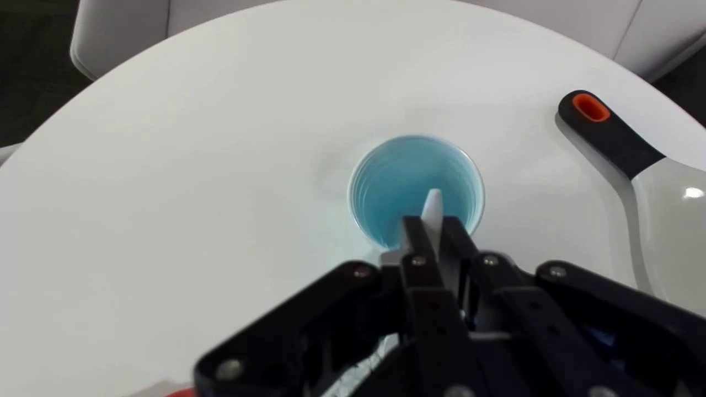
### Roughly how far is the spot at column 609, row 265 from the white spoon seen at column 434, row 203 in the actual scene? A rough figure will do.
approx 11 in

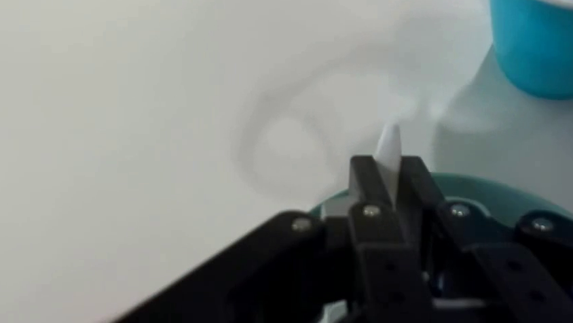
### Roughly how far is the spot at column 448, row 94 from the white spoon seen at column 390, row 146 in the actual scene? A rough figure will do.
approx 5 in

